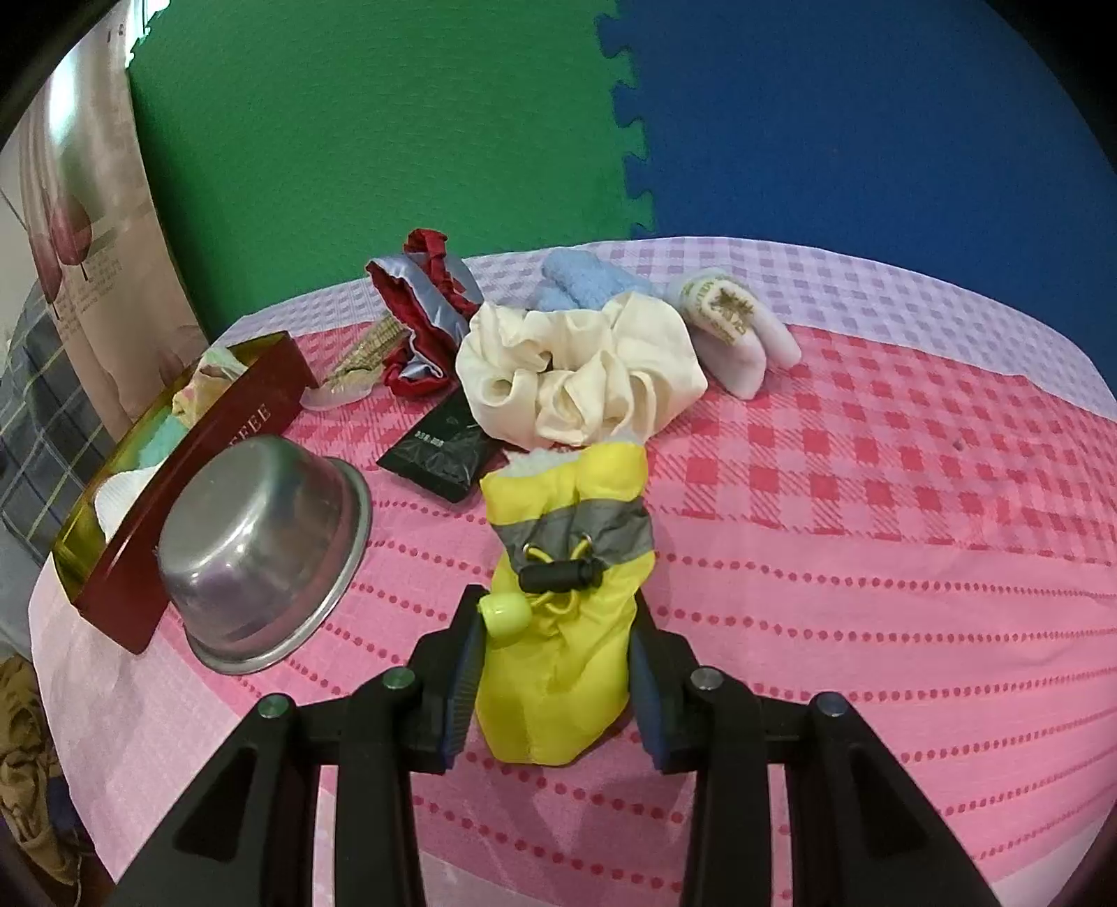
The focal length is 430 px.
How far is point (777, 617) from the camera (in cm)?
11.5
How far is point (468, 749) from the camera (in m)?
0.105
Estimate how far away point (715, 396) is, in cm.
19.3
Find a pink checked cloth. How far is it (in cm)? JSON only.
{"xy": [893, 530], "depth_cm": 12.3}
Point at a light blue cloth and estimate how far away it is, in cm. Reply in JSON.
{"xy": [576, 278], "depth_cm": 20.9}
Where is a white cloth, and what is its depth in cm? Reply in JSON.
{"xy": [579, 376], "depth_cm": 16.3}
